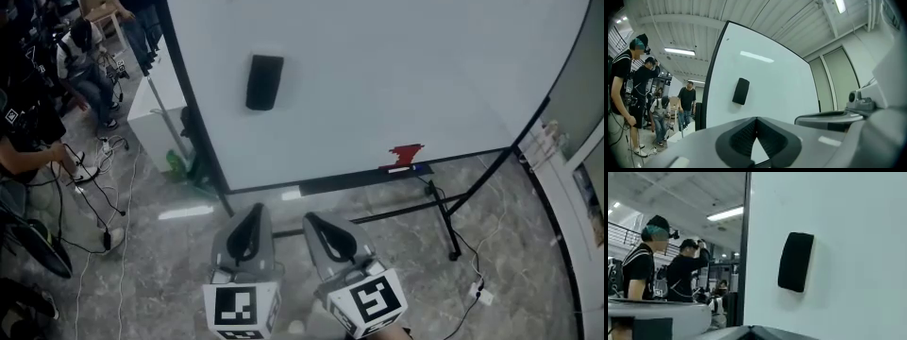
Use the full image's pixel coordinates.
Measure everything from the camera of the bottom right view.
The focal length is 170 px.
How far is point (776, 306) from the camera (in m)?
0.315
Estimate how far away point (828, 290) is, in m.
0.273
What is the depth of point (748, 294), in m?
0.352
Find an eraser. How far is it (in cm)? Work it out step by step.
Location: (794, 262)
Endpoints: (789, 289), (800, 231)
Size in the image = √((800 − 789)² + (289 − 231)²) = 59 px
Actual size ≈ 11.0 cm
Depth = focal length × actual size / size in the image = 170 × 11.0 / 59 = 31.7 cm
